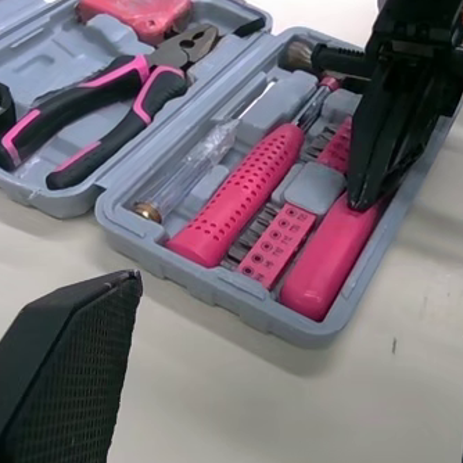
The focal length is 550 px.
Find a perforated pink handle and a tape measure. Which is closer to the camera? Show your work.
Perforated pink handle: at (236, 193), depth: about 25.1 cm
Tape measure: at (139, 6), depth: about 33.9 cm
Comparison: 25.1 < 33.9
Closer: perforated pink handle
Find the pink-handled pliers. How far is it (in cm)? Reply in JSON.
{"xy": [129, 128], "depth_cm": 27.1}
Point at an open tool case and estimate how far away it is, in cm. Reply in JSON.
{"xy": [215, 289], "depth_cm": 21.6}
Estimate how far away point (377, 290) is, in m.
0.244
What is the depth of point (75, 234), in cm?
24.2
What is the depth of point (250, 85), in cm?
31.1
